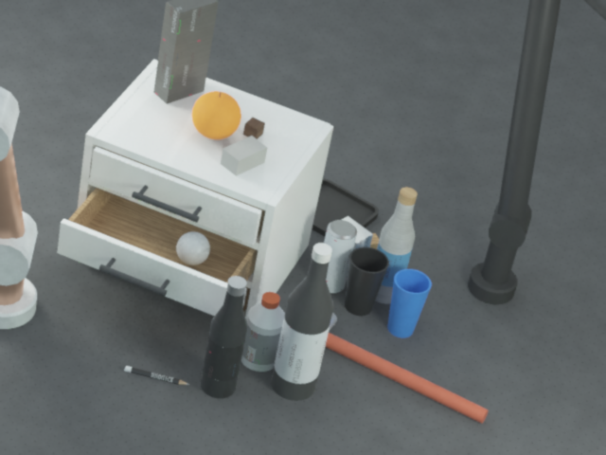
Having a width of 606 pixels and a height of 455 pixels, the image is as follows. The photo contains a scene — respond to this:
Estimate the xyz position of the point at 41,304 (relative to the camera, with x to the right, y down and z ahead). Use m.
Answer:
(-0.449, 0.132, 3.353)

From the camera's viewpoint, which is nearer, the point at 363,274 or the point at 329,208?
the point at 363,274

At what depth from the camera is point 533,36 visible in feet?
10.562

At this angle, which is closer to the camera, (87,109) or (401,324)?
(401,324)

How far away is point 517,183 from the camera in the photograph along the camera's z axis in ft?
11.144

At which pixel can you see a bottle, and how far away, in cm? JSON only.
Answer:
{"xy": [304, 331], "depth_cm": 317.4}

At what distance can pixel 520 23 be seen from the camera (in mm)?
4314

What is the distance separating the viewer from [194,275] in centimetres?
321.6

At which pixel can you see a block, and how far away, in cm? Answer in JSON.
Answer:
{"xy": [243, 155], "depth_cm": 326.2}

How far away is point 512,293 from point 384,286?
0.246 metres

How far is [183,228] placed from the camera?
3.408m

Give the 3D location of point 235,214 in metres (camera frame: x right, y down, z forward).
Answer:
(-0.112, -0.021, 3.248)

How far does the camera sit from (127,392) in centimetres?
322.1

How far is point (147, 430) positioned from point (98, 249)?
1.058ft

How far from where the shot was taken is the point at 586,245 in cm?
373.2

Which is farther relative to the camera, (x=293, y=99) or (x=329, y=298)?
(x=293, y=99)

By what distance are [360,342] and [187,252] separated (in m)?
0.353

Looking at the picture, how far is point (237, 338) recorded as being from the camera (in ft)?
10.389

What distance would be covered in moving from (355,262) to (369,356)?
0.190 m
